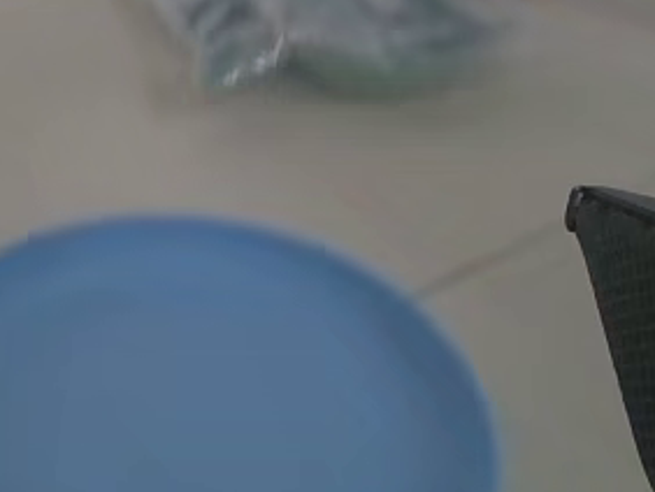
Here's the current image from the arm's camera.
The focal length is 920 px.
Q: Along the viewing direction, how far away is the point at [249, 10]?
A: It's roughly 21.0 inches from the lens.
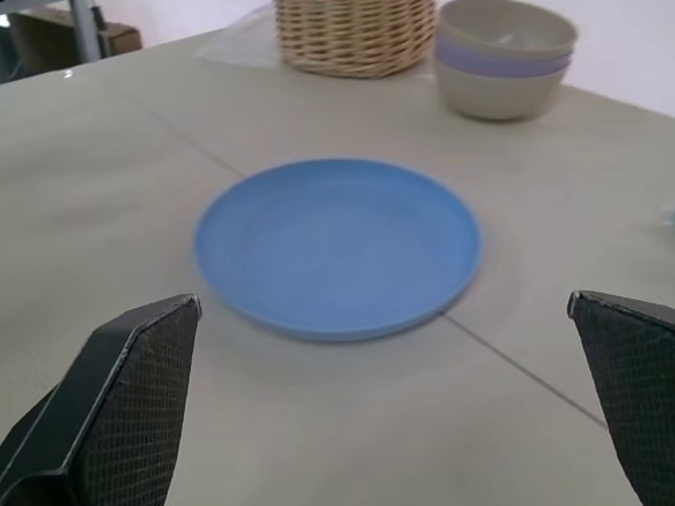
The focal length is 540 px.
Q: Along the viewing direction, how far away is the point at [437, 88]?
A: It's roughly 24.5 inches from the lens.
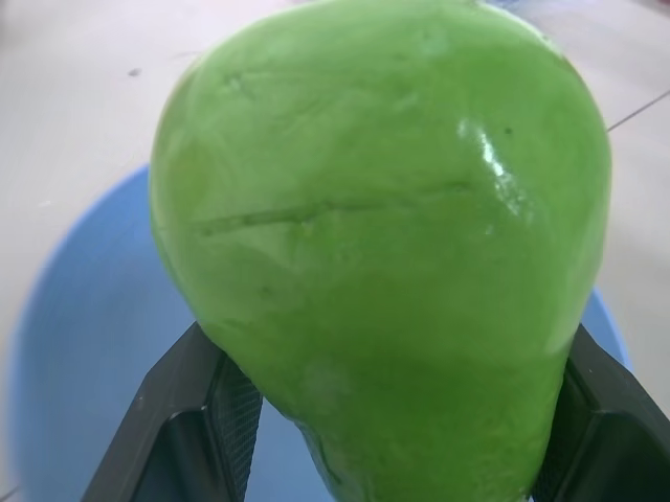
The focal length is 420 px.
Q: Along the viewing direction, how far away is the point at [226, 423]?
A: It's roughly 2.6 inches from the lens.
